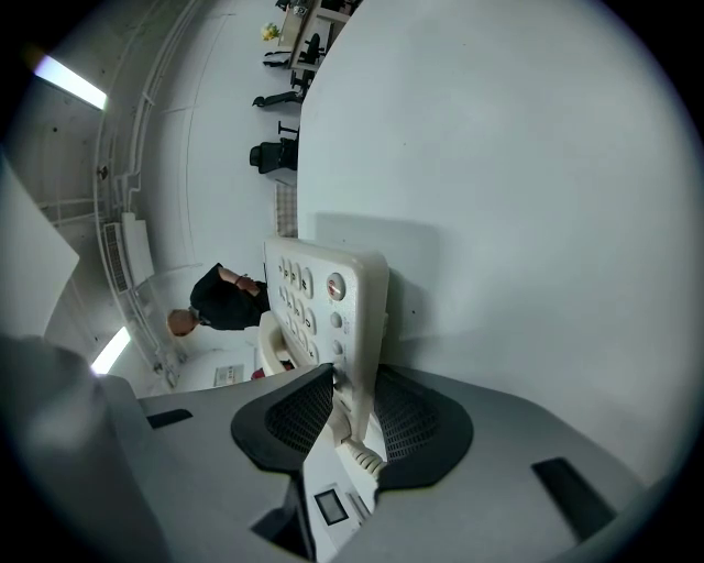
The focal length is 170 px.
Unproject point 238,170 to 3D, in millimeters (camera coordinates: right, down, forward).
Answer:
(-1827, -1804, 2025)

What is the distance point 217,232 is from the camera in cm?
224.7

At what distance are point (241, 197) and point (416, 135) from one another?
3.139 meters

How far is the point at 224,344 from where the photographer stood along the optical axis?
2831mm

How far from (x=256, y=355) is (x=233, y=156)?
358.4 cm

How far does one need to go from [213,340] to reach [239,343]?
0.536 metres

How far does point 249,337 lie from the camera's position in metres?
3.020

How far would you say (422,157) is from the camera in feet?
0.200

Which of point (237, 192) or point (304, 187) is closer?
point (304, 187)

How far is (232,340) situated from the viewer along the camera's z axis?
2.884 m

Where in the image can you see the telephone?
[325, 302]

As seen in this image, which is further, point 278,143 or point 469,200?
point 278,143

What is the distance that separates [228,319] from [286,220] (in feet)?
3.607

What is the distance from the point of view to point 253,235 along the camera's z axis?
8.318ft

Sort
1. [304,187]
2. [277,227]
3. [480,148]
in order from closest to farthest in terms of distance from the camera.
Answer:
[480,148]
[304,187]
[277,227]

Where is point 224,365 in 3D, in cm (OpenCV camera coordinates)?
(-247.8, 157.8, 255.2)

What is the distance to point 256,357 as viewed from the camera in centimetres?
285.3

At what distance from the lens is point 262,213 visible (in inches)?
97.03
